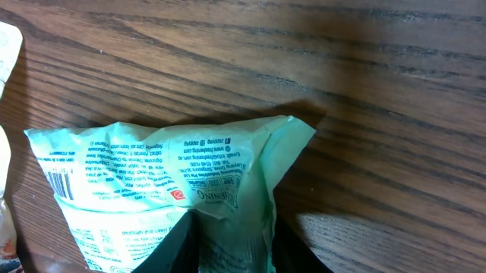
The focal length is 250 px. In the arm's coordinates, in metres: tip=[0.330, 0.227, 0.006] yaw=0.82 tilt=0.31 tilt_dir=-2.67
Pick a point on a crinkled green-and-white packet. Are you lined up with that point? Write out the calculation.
Crinkled green-and-white packet: at (132, 174)
Going straight down, the gripper lands at: (249, 205)
Error right in the picture: about -0.037 m
Error up in the picture: about 0.021 m
Picture right, in the arm's axes = (cos(yaw), sin(yaw)) = (cos(0.82), sin(0.82)) = (0.682, 0.731)
Picture up, in the arm's axes = (-sin(yaw), cos(yaw)) = (-0.731, 0.682)
Move = error right * picture right + error up * picture up = -0.037 * (0.682, 0.731) + 0.021 * (-0.731, 0.682) = (-0.041, -0.013) m
New position = tip + move = (0.330, 0.227) + (-0.041, -0.013) = (0.289, 0.214) m
Length of the move = sqrt((-0.041)^2 + (-0.013)^2) = 0.043 m
Lined up (within 0.02 m)? 0.043 >= 0.02, so no
